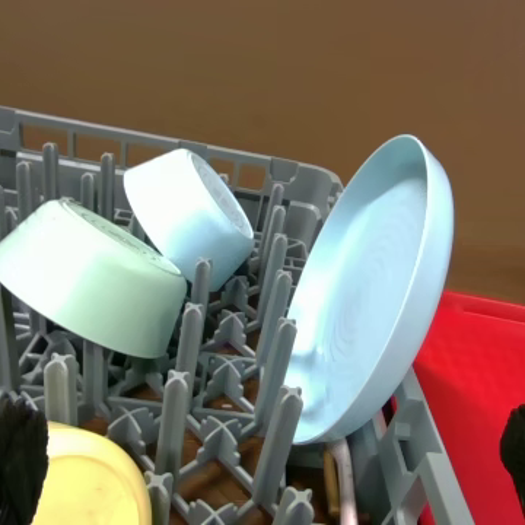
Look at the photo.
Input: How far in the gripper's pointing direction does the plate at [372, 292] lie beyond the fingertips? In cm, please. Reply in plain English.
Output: Depth-wise, along the approach, the plate at [372, 292] lies in front of the fingers by 18.8 cm.
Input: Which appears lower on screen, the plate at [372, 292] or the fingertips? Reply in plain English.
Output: In the image, the fingertips appear lower than the plate at [372, 292].
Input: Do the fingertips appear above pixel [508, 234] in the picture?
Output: No.
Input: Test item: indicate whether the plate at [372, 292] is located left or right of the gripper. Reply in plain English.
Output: Relative to the gripper, the plate at [372, 292] is on the right.
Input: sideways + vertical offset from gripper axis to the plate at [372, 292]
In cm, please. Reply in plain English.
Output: In gripper coordinates, pointing the fingers straight at the plate at [372, 292] calls for a shift of 5.9 cm to the right and 7.5 cm down.
